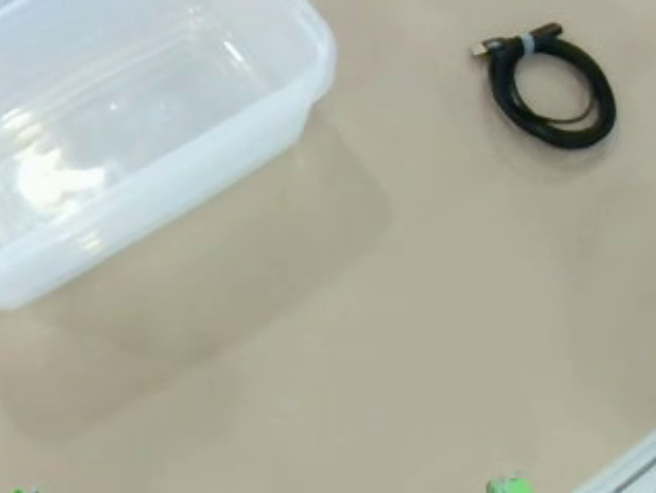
Along the camera's viewing axis, the spot at (170, 338) is 21.8 inches out.
Along the camera's viewing axis, the tub at (86, 223) is 18.5 inches out.
Along the camera's viewing axis, the spot at (627, 294) is 23.6 inches out.
Along the camera's viewing axis, the spot at (443, 40) is 27.0 inches out.
Along the camera's viewing axis, the spot at (210, 315) is 22.2 inches out.
Along the camera's viewing axis, the spot at (239, 422) is 20.9 inches out.
